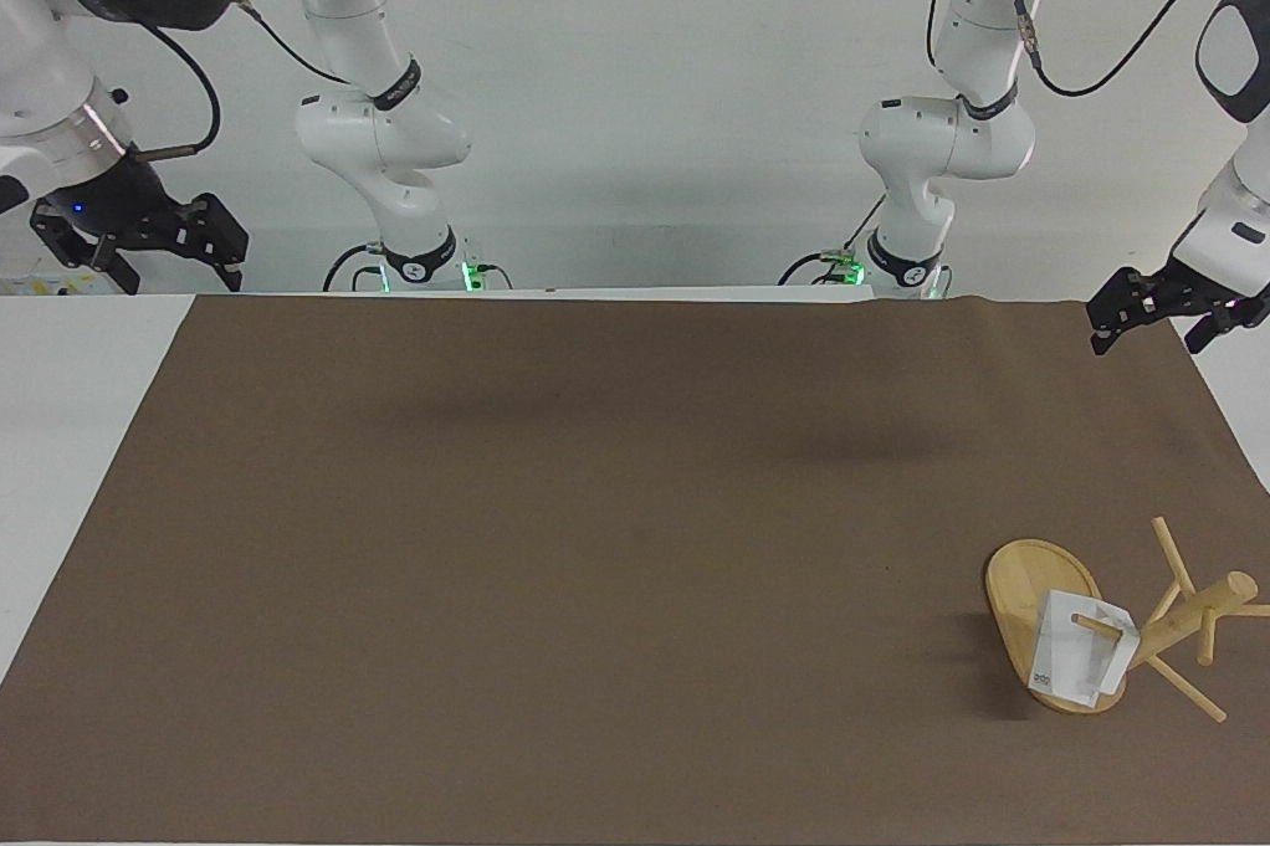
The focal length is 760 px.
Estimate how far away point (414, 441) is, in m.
1.075
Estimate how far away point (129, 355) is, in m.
1.153
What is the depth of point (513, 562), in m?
0.965
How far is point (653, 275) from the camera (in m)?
2.014
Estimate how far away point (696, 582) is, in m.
0.955
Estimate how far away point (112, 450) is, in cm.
105.1
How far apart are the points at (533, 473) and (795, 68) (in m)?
1.067
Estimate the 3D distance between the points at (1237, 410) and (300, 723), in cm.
134.4
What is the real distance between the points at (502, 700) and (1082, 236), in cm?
185.7
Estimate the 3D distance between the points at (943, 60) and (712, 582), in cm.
76.6
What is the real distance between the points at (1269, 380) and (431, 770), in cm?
132.0
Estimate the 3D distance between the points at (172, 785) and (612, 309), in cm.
84.5
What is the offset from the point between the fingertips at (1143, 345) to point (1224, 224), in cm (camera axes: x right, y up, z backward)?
-6.1, 6.4, 18.7
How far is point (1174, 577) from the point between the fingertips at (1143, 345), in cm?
22.4
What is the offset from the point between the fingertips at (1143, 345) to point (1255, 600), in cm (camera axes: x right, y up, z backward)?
2.7, -22.8, 10.5
